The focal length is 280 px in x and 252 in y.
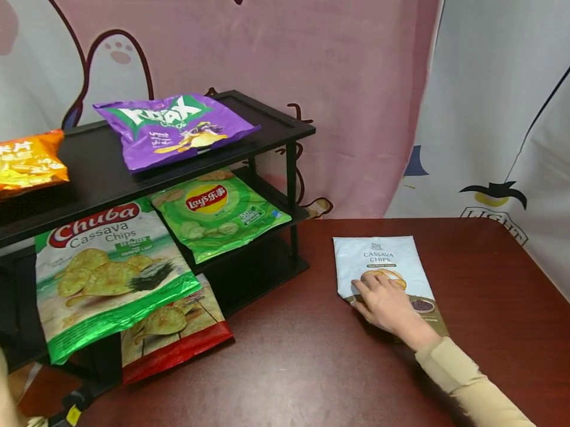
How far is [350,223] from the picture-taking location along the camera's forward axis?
774 millimetres

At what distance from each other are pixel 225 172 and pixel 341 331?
1.367 feet

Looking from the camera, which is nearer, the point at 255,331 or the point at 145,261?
the point at 145,261

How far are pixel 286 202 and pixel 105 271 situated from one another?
0.32m

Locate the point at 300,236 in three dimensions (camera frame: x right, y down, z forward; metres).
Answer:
(0.040, 0.068, 0.731)

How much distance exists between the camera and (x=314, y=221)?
785 millimetres

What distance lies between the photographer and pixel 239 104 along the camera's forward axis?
470mm

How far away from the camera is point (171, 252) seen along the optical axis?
43.6cm

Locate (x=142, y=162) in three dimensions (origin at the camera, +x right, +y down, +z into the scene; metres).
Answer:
(-0.152, -0.061, 0.302)

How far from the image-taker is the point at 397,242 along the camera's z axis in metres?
0.66

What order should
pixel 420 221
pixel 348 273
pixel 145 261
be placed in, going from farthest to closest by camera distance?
pixel 420 221, pixel 348 273, pixel 145 261

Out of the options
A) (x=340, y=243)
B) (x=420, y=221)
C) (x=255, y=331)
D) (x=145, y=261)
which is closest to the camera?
(x=145, y=261)

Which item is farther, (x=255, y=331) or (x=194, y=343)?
(x=255, y=331)

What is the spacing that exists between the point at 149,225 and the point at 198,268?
134 millimetres

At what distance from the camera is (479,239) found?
69.7 cm

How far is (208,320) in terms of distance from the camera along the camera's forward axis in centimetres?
51.5

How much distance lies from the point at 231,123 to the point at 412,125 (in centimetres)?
36.4

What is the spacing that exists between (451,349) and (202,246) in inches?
15.52

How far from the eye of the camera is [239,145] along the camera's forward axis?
0.35m

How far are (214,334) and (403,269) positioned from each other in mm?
410

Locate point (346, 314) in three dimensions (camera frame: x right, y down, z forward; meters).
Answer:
(0.121, 0.222, 0.548)

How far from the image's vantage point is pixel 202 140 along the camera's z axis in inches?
13.50
